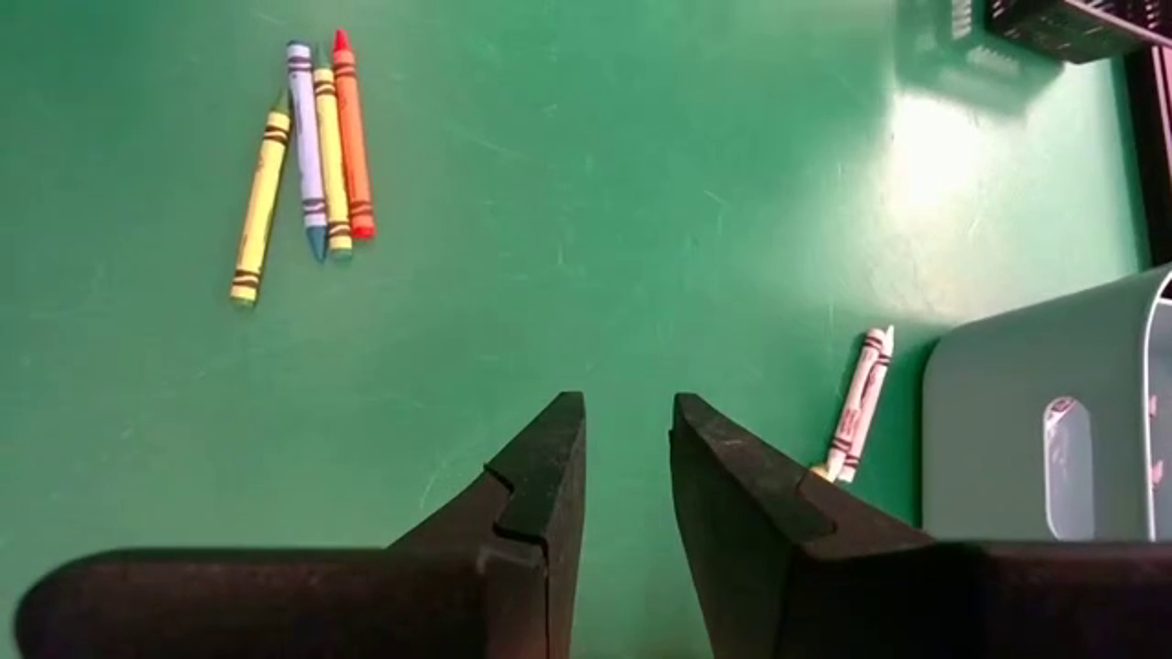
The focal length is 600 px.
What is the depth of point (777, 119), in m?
0.331
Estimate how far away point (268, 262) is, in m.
0.240
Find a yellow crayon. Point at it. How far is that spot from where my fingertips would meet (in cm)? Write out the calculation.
Where the fingertips would meet: at (637, 429), depth ≈ 10.9 cm
Yellow crayon: at (266, 180), depth ≈ 23.6 cm
Forward = object depth − fingertip depth = 23.6 − 10.9 = 12.7 cm
Right of the fingertips ≈ -13.5 cm
Down from the fingertips ≈ -7.7 cm
Straight-line distance = √(forward² + right² + down²) = √(12.7² + (-13.5)² + (-7.7)²) = 20.1 cm
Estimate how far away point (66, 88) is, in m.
0.223
